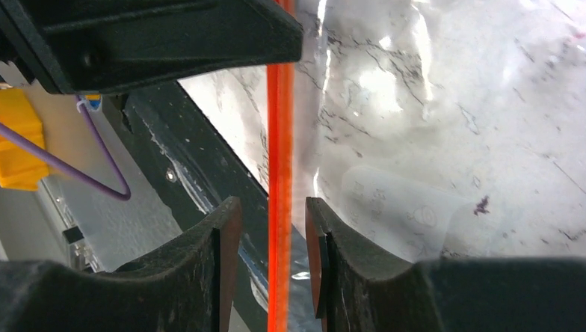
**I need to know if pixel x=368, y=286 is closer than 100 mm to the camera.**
yes

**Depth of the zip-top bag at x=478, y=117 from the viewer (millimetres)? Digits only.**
113

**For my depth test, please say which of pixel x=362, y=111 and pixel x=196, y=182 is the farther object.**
pixel x=196, y=182

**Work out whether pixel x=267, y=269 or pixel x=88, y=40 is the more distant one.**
pixel x=267, y=269

